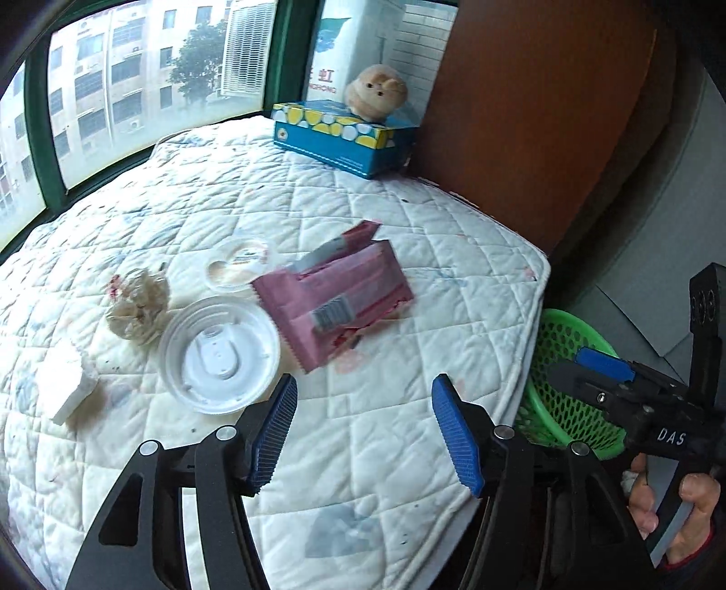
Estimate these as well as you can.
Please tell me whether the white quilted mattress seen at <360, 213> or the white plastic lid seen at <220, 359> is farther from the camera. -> white quilted mattress
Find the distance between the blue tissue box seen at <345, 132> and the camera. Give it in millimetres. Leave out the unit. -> 358
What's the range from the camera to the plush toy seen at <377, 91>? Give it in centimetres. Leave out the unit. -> 30.2
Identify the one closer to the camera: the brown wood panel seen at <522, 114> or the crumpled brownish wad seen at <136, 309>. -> crumpled brownish wad
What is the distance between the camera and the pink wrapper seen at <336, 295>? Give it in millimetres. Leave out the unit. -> 204
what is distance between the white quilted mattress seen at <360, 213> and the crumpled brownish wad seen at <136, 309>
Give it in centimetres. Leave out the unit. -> 27.8
